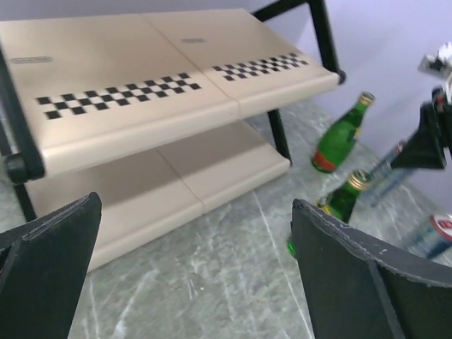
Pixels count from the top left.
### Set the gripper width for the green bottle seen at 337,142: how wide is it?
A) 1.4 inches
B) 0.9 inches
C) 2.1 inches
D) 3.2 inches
C)

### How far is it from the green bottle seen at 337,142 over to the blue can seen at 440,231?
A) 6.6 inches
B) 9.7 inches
B)

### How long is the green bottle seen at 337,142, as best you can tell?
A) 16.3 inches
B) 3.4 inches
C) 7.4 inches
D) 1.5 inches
C)

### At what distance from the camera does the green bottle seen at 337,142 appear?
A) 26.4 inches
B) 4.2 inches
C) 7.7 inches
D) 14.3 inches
A)

